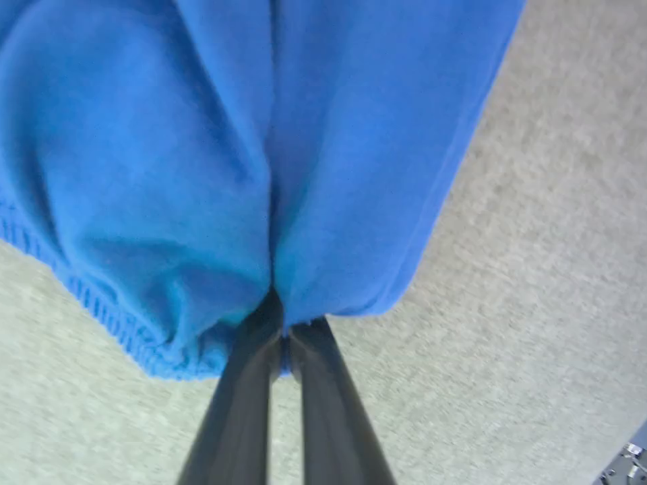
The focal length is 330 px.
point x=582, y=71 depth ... 10.6 centimetres
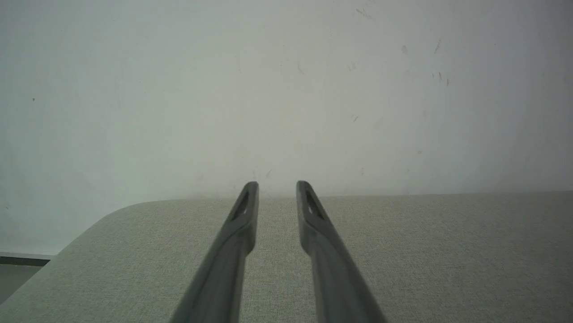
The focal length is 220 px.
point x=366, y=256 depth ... 26.9 centimetres
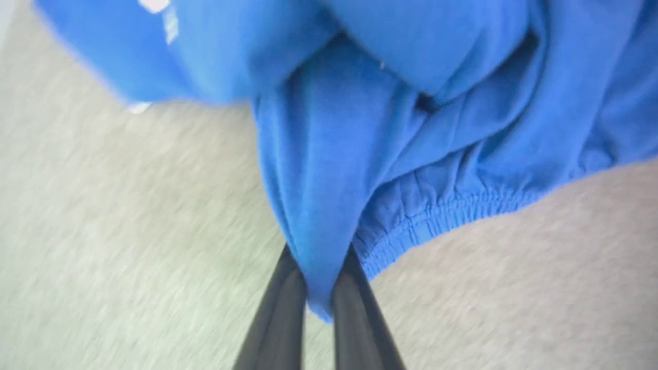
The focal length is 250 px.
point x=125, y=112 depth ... 13.5 centimetres
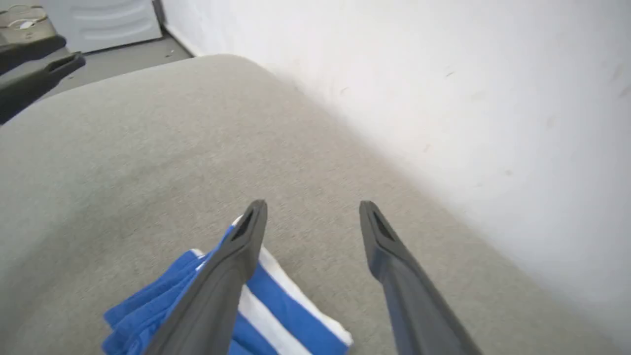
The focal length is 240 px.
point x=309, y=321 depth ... 21.0 centimetres
